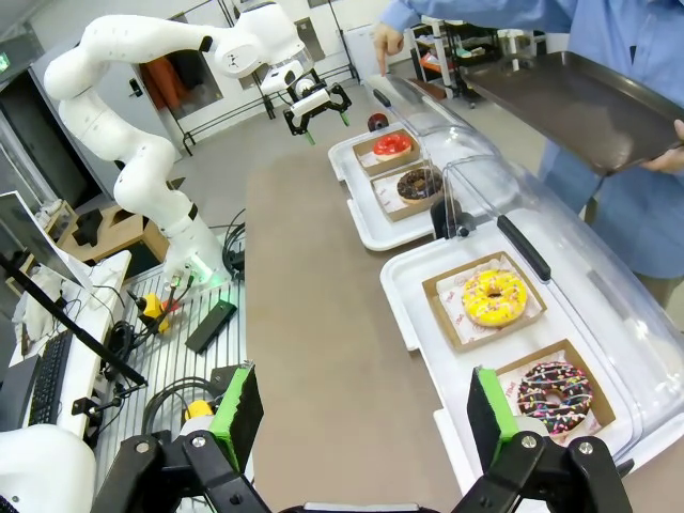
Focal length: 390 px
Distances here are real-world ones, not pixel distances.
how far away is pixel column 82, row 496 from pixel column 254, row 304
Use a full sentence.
The straight-line distance between pixel column 254, row 304 and pixel column 82, row 496 is 464 mm.
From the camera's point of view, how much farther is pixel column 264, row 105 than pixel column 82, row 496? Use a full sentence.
Pixel column 264, row 105 sits deeper in the scene than pixel column 82, row 496, by 3790 mm.
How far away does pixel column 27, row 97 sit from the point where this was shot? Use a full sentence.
The camera sees pixel column 27, row 97 at a depth of 3152 mm.
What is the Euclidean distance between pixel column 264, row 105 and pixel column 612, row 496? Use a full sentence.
The actual distance between pixel column 264, row 105 and pixel column 612, row 496 is close to 4548 mm.
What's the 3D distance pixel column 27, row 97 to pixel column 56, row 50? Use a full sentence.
The distance of pixel column 27, row 97 from pixel column 56, row 50 is about 922 mm.
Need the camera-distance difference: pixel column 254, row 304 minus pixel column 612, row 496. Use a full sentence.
Compared with pixel column 612, row 496, pixel column 254, row 304 is farther from the lens by 649 mm.
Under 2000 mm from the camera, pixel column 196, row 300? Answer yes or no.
Yes.
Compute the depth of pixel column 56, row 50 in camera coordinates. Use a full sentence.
From the viewpoint of this photo, pixel column 56, row 50 is 2727 mm away.
